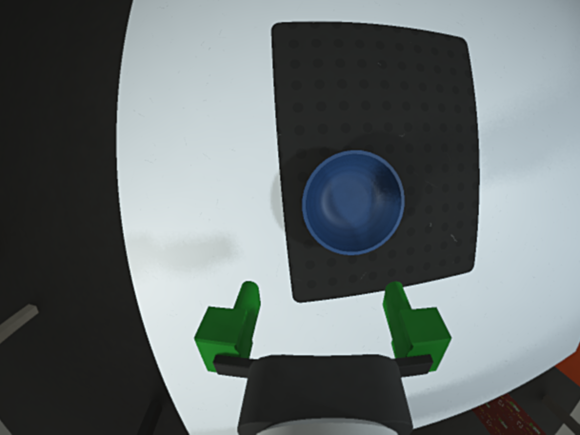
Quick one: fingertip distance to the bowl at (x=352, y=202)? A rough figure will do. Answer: 12cm.
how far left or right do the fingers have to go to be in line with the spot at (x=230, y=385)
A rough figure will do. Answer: Left by 11cm.
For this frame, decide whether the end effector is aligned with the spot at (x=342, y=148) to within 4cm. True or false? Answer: False.
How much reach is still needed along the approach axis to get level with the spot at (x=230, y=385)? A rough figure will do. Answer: 6cm.
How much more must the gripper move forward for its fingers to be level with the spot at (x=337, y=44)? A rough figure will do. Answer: 15cm.
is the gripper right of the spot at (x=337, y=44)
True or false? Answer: False.
